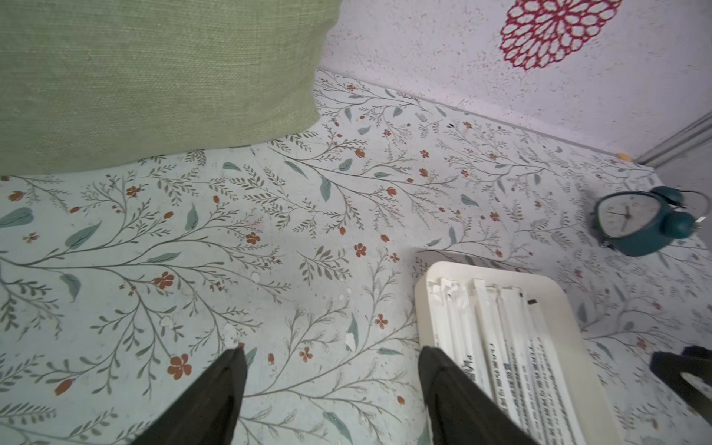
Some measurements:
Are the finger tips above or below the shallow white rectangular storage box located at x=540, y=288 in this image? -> below
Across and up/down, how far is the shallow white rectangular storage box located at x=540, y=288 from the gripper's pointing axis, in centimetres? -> right: 24.5; down: 12.1
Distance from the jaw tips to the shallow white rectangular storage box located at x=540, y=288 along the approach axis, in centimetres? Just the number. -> 17.6
